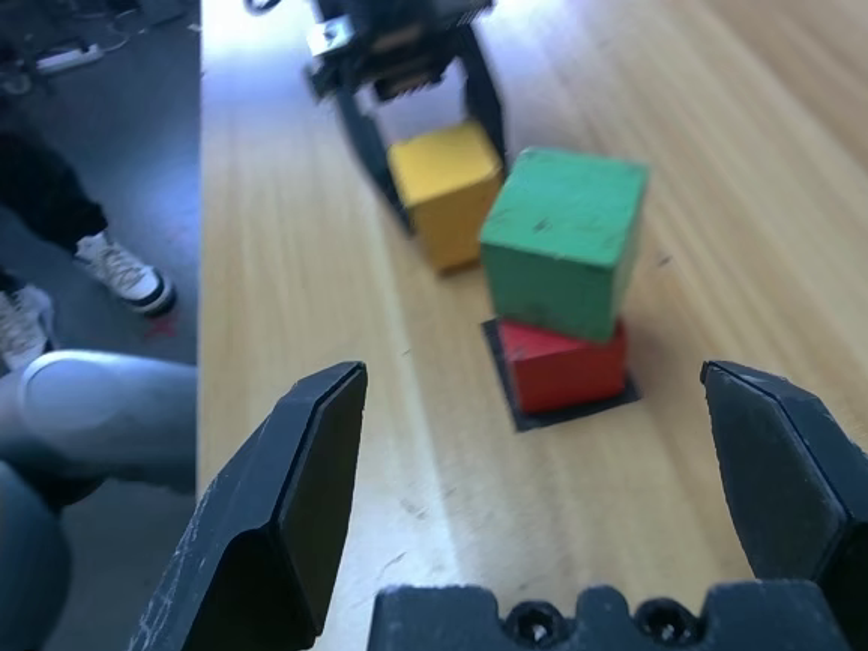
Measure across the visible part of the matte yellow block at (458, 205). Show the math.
Physical size ≈ 5.8 cm
Edge pixels: (434, 132), (476, 259)
Apparent size = √((476 - 434)² + (259 - 132)²) = 134 px
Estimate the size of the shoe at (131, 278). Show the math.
Physical size ≈ 25.6 cm
Edge pixels: (83, 239), (168, 308)
Apparent size = √((168 - 83)² + (308 - 239)²) = 109 px
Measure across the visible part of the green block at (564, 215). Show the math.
Physical size ≈ 5.6 cm
Edge pixels: (542, 327), (577, 153)
Apparent size = √((577 - 542)² + (327 - 153)²) = 177 px
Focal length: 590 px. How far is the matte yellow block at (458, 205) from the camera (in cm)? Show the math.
Depth = focal length · physical size / apparent size = 590 · 5.8 / 134 = 25.5 cm
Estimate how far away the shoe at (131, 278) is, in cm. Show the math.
Depth = focal length · physical size / apparent size = 590 · 25.6 / 109 = 138.6 cm
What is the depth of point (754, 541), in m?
0.097
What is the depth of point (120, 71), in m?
1.991
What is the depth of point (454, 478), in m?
0.219
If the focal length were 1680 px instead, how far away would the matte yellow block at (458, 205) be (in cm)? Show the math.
Depth = focal length · physical size / apparent size = 1680 · 5.8 / 134 = 72.7 cm
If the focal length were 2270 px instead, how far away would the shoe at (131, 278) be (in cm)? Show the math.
Depth = focal length · physical size / apparent size = 2270 · 25.6 / 109 = 533.1 cm
